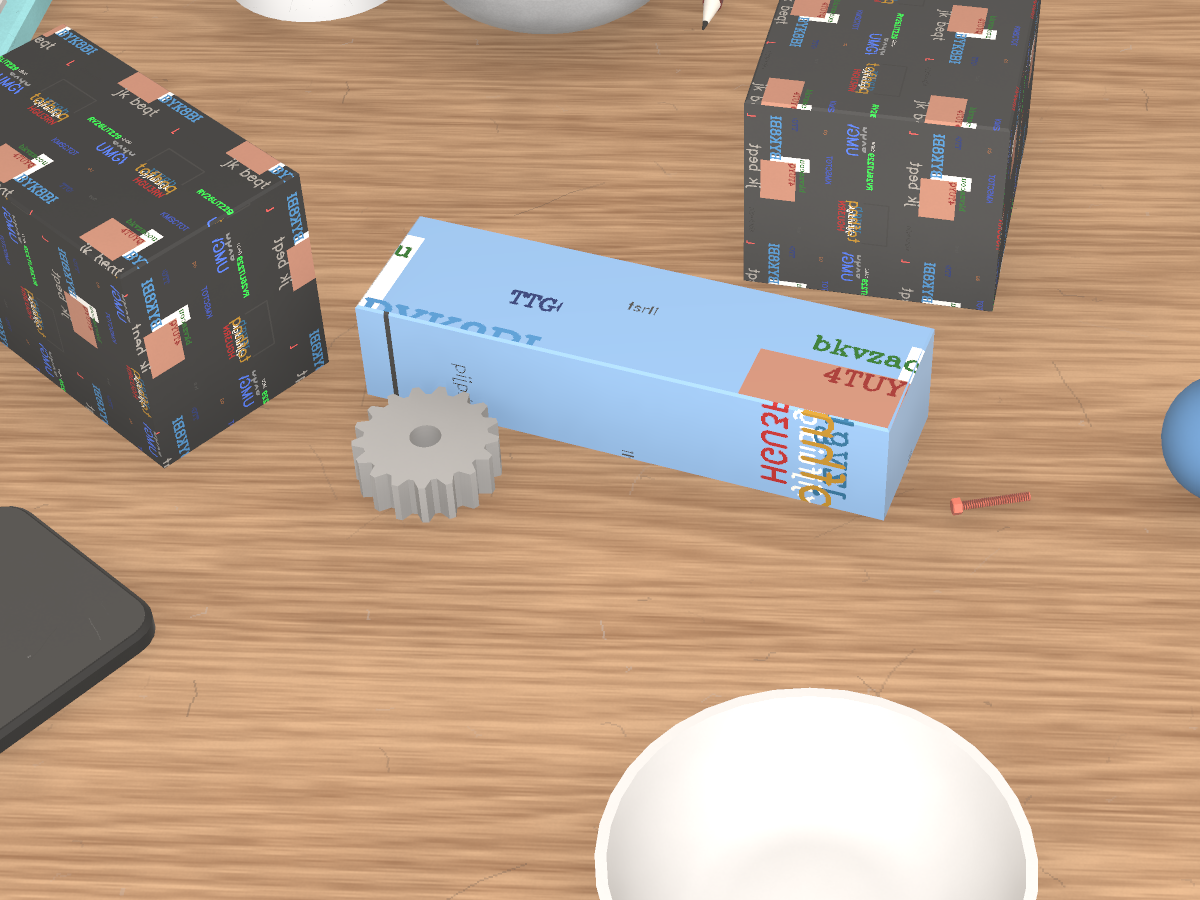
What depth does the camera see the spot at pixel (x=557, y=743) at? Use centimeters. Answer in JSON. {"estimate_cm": 66.5}
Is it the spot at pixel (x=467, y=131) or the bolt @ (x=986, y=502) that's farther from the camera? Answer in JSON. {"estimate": "spot at pixel (x=467, y=131)"}
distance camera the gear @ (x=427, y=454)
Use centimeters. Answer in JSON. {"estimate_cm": 73.0}
